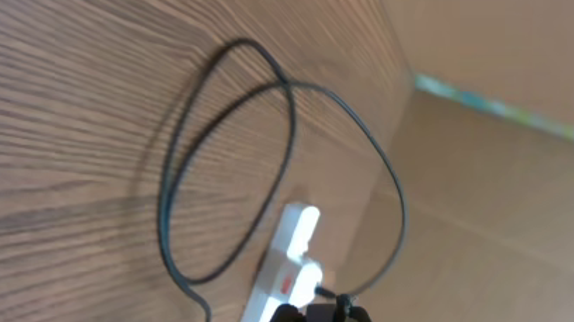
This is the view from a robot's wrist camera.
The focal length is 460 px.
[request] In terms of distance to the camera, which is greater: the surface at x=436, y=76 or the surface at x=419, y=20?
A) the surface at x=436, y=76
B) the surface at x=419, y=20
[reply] A) the surface at x=436, y=76
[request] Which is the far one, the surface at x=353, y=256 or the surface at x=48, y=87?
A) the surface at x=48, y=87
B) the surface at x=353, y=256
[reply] B) the surface at x=353, y=256
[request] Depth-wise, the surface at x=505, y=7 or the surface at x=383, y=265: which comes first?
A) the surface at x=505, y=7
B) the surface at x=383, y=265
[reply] A) the surface at x=505, y=7
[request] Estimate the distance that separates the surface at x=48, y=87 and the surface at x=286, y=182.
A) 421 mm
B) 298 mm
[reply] B) 298 mm
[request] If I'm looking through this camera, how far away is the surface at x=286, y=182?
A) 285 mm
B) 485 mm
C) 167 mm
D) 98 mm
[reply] B) 485 mm
